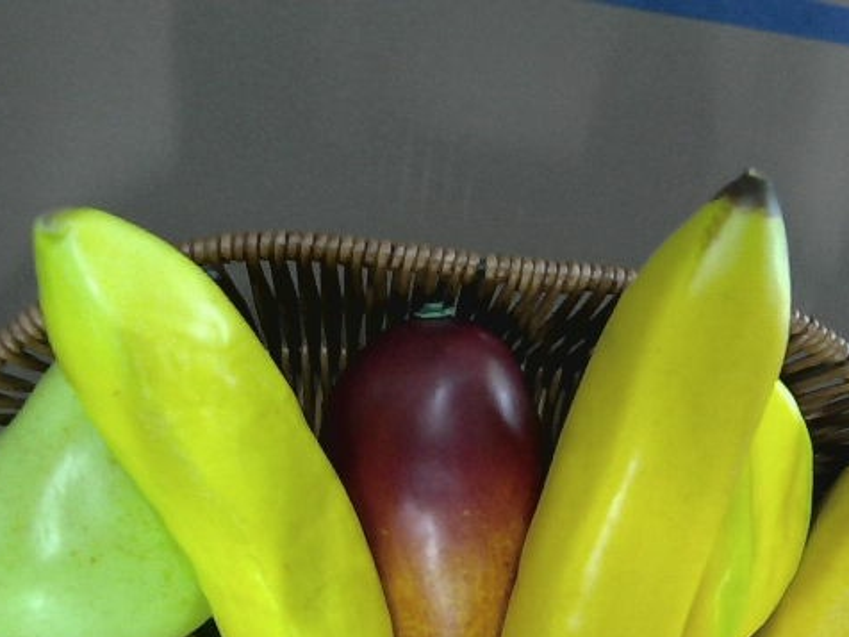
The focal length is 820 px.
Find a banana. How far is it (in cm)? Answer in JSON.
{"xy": [687, 357], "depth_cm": 16.9}
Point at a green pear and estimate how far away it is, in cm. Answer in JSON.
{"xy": [52, 566], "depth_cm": 19.0}
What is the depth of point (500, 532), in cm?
20.9
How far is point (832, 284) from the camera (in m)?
0.26
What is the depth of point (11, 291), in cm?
24.0
